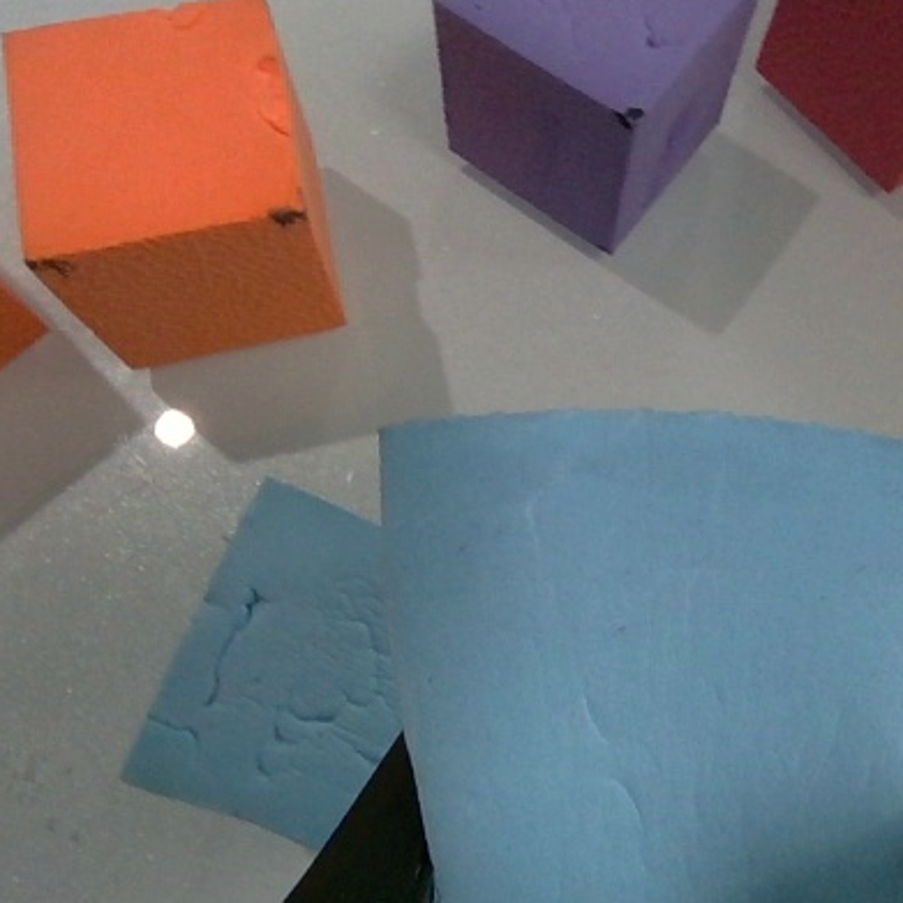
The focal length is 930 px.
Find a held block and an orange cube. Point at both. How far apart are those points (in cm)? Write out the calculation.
Held block: pixel (691, 675), depth ≈ 7.6 cm
Orange cube: pixel (174, 172), depth ≈ 19.8 cm
Gap across the image ≈ 12.2 cm
Depth gap = 19.8 - 7.6 = 12.2 cm
Total distance = √(gap across the image² + depth gap²) = √(12.2² + 12.2²) = 17.3 cm
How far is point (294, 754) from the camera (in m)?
0.163
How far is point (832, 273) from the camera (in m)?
0.270
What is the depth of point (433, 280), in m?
0.262
